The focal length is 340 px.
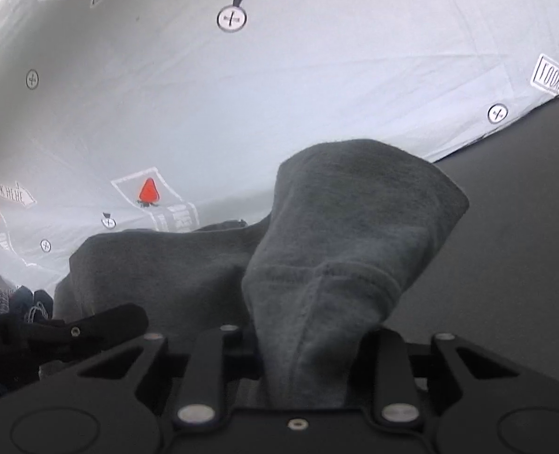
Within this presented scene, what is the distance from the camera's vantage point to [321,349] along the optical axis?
3.50 inches

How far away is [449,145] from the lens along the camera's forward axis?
0.394m

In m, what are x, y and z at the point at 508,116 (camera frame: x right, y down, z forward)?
(0.289, -0.142, 0.358)

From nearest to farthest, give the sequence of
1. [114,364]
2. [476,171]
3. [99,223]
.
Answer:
[114,364], [476,171], [99,223]

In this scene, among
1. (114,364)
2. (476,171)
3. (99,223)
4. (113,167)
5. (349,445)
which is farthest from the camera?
(99,223)

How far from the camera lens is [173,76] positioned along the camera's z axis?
13.44 inches

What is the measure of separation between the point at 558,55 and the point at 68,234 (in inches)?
32.52

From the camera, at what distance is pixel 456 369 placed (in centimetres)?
6.7

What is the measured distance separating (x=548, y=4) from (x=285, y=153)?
39.7cm

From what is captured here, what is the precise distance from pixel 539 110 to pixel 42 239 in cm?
87.7

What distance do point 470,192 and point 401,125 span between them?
11.3 centimetres

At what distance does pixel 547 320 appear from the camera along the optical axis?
7.96 inches

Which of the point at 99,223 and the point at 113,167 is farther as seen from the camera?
the point at 99,223

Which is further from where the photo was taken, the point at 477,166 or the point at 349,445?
the point at 477,166

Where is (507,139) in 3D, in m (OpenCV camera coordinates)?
(0.293, -0.115, 0.372)

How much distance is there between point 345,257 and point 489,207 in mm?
297

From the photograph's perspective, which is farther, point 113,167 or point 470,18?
point 113,167

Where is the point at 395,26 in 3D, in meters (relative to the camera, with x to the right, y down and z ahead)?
(0.115, -0.206, 0.301)

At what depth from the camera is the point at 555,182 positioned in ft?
0.927

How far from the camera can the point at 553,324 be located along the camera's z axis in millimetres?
196

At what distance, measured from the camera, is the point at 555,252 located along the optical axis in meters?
0.236

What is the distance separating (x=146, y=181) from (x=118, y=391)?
0.428 m

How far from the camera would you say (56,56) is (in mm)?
338
